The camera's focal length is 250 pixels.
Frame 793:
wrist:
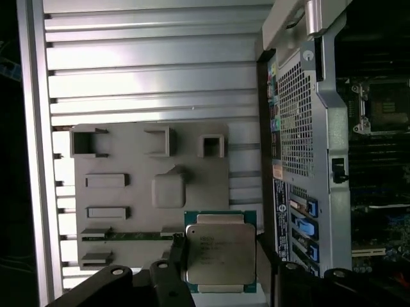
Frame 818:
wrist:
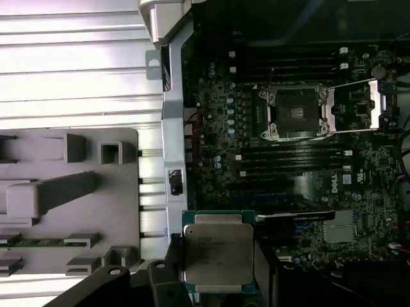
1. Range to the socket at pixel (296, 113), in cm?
Around 34.5 centimeters.
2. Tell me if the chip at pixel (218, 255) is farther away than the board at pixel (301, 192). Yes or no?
no
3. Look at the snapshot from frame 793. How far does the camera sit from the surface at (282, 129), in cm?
Somewhere near 30.0 centimeters.
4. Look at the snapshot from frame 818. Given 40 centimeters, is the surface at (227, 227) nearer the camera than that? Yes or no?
yes
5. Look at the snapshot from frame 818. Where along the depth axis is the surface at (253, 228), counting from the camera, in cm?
Roughly 15.8 centimeters from the viewpoint.
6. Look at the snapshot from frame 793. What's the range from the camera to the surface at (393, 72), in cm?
I'd estimate 34.5 centimeters.
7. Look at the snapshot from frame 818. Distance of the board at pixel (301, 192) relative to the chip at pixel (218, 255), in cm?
Straight line: 23.6 centimeters.
